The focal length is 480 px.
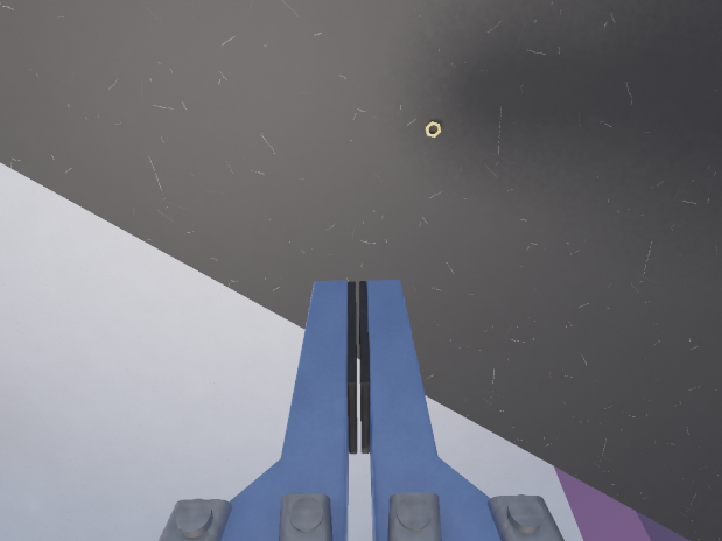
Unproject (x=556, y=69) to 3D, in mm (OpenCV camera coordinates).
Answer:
(126, -130, 309)

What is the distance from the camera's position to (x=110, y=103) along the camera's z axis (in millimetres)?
314

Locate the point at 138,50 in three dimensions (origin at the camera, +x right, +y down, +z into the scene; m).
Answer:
(-0.139, -0.137, 0.297)

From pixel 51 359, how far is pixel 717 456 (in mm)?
1577

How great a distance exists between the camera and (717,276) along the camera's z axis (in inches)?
15.81

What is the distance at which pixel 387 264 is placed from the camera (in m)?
0.39

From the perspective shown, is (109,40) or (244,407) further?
(244,407)

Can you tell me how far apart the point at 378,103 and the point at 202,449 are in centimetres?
162.0

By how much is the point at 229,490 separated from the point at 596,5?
1.90m

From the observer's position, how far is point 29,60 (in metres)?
0.30

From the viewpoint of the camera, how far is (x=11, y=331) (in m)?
1.35

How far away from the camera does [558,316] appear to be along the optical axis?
0.42 metres

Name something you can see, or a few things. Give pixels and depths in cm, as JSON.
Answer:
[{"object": "nut", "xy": [432, 133], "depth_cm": 32.7}]

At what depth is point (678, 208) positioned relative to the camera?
1.200 ft

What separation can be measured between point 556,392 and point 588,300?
0.11m

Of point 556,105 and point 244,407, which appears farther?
point 244,407

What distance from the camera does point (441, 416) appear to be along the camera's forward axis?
158.4 centimetres

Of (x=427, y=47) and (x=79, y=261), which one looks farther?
(x=79, y=261)
